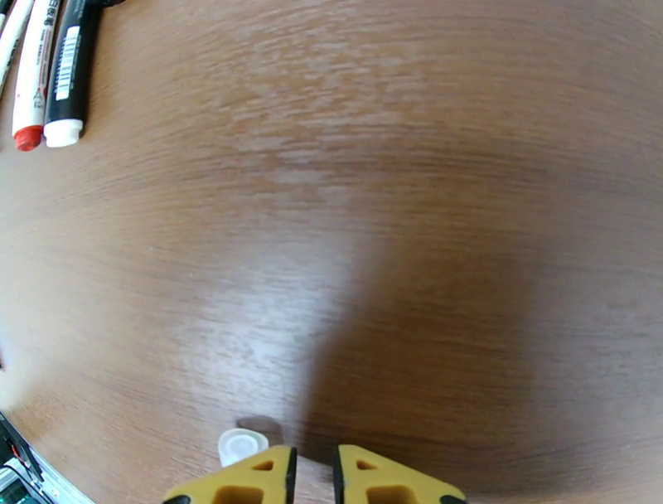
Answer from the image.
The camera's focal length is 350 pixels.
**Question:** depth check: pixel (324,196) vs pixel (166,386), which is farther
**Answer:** pixel (166,386)

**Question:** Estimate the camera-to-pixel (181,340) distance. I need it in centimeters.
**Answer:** 9.9 centimetres

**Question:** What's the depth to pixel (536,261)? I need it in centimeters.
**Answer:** 6.3 centimetres

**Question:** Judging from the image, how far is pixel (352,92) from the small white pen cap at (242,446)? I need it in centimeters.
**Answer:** 10.2 centimetres

